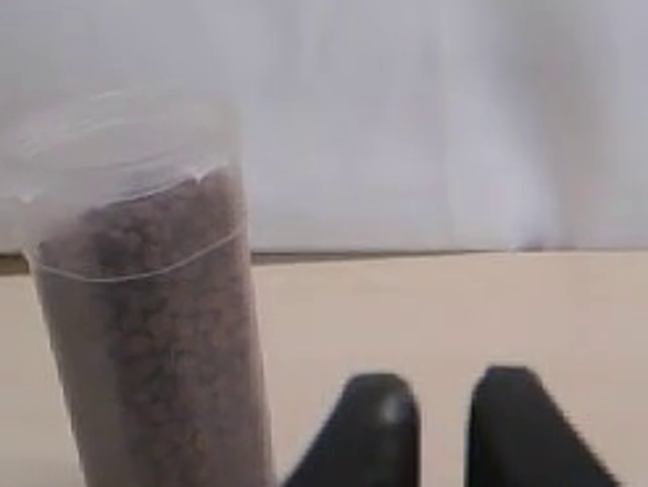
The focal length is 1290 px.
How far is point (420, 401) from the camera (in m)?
0.594
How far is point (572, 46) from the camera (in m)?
0.691
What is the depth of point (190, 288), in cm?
44.9
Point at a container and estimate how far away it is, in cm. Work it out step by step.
Position in the image: (122, 180)
Endpoints: (52, 349), (257, 327)
Size in the image = sqrt((257 - 52)^2 + (349 - 327)^2) = 206 px
Physical size: about 7.3 cm
Depth = focal length * physical size / size in the image = 1290 * 7.3 / 206 = 45.7 cm
